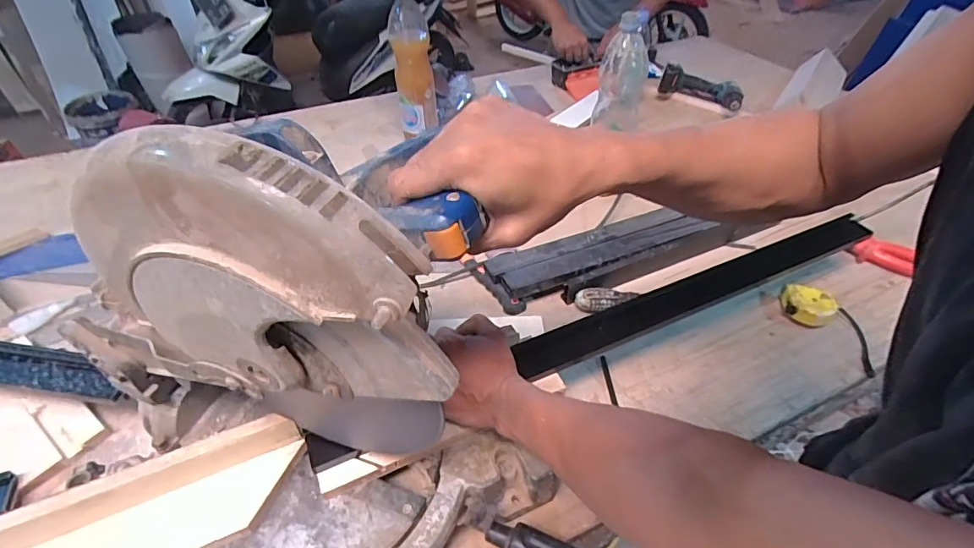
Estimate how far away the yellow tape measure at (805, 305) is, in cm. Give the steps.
Edges: (780, 294), (839, 312)
Real size ≈ 9.4 cm
Size in pixels = sqrt((839 - 780)^2 + (312 - 294)^2) = 62 px
Focal length ≈ 480 px
Distance from the camera = focal length * real size / size in pixels = 480 * 9.4 / 62 = 72.8 cm
